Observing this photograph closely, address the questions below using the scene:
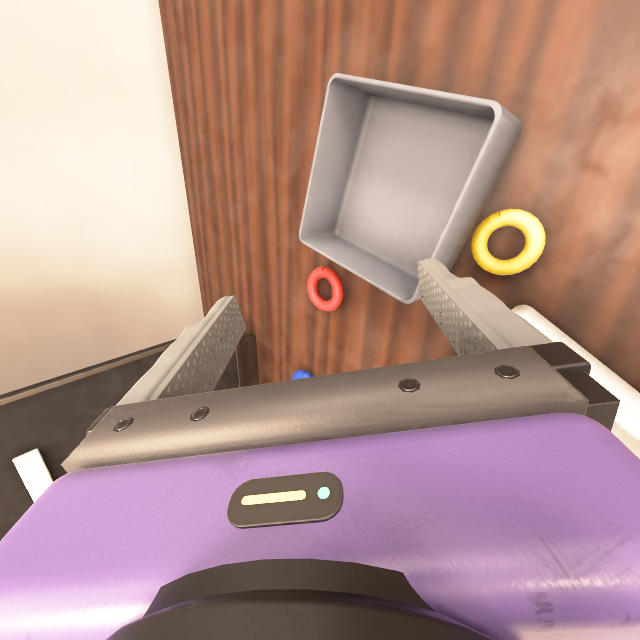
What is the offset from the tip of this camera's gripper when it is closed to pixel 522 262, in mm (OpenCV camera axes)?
(171, -35, 74)

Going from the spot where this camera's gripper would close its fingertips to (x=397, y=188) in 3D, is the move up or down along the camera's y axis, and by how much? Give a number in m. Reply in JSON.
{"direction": "up", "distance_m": 0.127}

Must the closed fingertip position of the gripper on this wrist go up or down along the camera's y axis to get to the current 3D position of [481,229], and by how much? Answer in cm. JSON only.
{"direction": "up", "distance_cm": 6.8}

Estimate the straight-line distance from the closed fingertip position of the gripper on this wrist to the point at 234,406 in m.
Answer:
0.120

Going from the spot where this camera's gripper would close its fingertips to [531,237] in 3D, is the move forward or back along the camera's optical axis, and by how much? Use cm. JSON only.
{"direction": "forward", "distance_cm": 6.5}

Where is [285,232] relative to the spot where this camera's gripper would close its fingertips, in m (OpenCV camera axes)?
(-0.058, -0.122, 0.284)

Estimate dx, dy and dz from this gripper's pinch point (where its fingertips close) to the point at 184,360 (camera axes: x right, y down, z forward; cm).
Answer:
(-6.0, 3.1, -6.1)

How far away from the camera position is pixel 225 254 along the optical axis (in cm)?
60.5

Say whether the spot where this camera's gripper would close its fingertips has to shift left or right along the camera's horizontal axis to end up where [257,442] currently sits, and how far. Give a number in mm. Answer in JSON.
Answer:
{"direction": "left", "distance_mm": 17}

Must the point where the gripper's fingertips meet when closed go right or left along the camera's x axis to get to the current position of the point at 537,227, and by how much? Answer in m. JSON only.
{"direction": "right", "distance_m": 0.175}

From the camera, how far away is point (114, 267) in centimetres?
67.1

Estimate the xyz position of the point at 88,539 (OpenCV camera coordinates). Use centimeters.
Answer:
(-3.8, 3.6, 5.0)

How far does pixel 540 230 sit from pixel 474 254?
5.2 cm

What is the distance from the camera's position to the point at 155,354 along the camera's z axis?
46.5 centimetres

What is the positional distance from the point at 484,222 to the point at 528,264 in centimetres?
5.2

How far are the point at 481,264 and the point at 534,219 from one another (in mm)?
53

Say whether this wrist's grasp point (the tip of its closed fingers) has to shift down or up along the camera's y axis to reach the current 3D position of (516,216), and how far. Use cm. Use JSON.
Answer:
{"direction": "up", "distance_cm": 7.3}

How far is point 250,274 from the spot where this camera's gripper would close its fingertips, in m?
0.410

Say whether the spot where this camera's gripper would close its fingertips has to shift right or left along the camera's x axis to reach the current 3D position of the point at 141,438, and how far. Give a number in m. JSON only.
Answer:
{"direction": "left", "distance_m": 0.046}

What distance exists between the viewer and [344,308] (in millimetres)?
430
